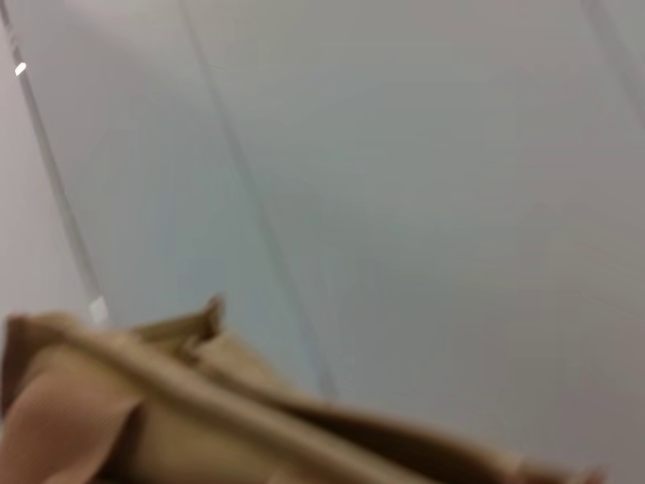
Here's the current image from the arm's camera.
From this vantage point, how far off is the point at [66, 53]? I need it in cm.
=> around 87.3 cm
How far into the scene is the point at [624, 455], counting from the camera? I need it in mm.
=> around 482 mm
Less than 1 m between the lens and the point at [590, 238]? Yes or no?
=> yes
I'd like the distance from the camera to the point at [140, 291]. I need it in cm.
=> around 81.5 cm
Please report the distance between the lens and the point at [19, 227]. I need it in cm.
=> around 88.0 cm
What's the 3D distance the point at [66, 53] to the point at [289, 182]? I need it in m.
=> around 0.443 m
